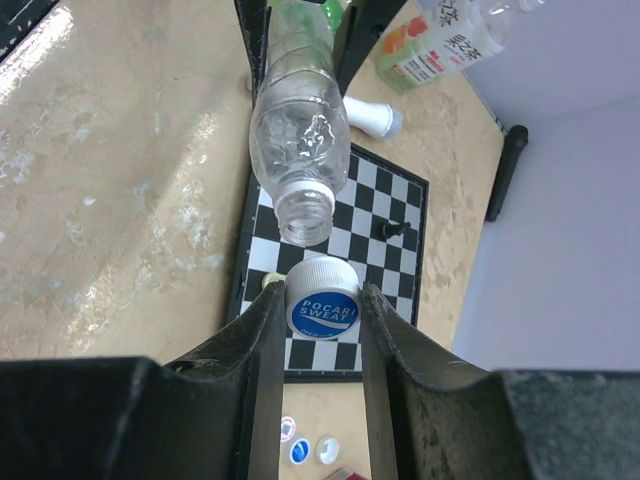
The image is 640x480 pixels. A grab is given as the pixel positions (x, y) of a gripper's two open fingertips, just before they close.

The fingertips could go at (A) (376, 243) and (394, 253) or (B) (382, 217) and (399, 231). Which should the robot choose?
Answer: B

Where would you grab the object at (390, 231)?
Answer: [[385, 214], [393, 246]]

